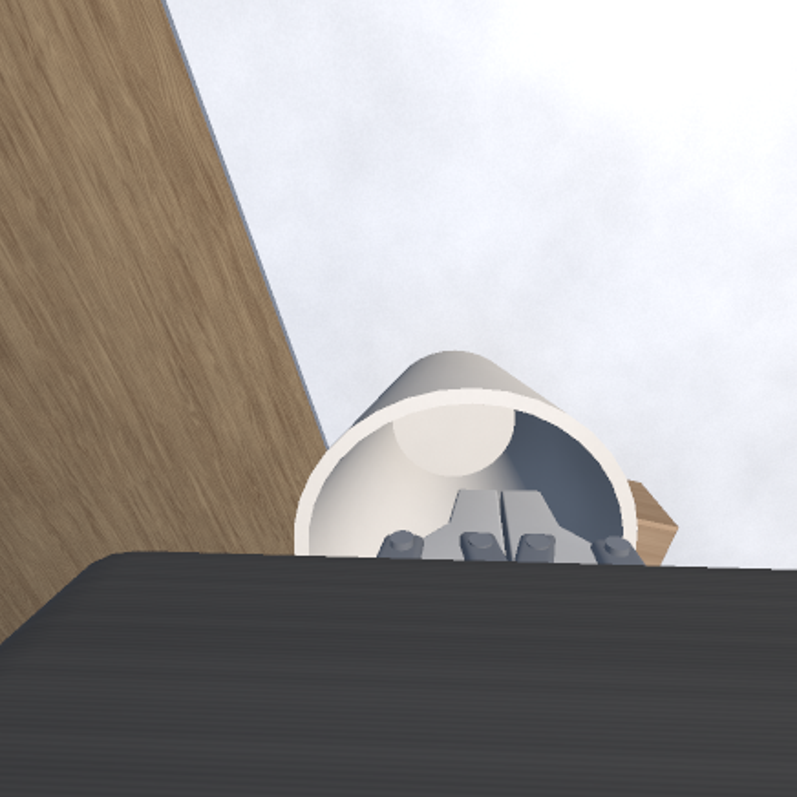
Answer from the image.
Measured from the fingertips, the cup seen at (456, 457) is 2.6 inches away.
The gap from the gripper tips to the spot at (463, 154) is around 4.3 inches.
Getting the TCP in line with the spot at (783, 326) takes 4.1 inches right and 1.2 inches up.
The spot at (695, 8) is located 6.0 inches from the end effector's fingertips.
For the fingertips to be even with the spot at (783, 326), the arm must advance 2.9 inches.
